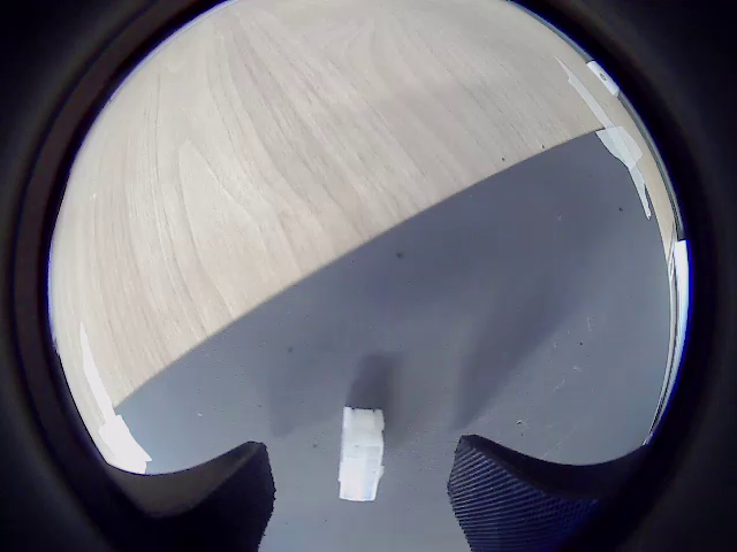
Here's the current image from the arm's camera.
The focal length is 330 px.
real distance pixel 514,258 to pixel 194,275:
107 mm.
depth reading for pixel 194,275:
94 mm.
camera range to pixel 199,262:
94 mm.
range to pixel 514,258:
98 mm.
